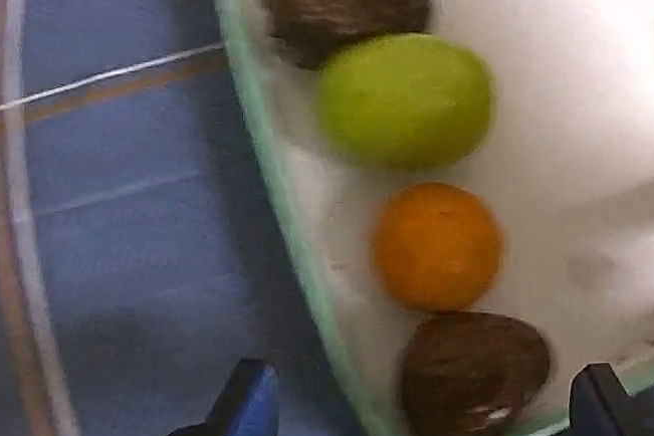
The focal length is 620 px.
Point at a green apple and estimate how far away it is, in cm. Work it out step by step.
Location: (406, 102)
Edges: (313, 103), (494, 103)
Apparent size = 494 - 313 = 181 px
True size ≈ 4.9 cm
Depth = focal length * true size / apparent size = 620 * 4.9 / 181 = 16.8 cm
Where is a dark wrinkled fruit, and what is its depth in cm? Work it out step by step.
Location: (474, 382)
Edges: (409, 341), (521, 413)
Apparent size = sqrt((521 - 409)^2 + (413 - 341)^2) = 133 px
True size ≈ 3.4 cm
Depth = focal length * true size / apparent size = 620 * 3.4 / 133 = 15.8 cm
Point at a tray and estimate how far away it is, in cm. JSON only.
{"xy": [248, 95], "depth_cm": 16.1}
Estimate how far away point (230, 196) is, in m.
0.181
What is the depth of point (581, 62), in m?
0.212
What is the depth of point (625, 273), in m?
0.189
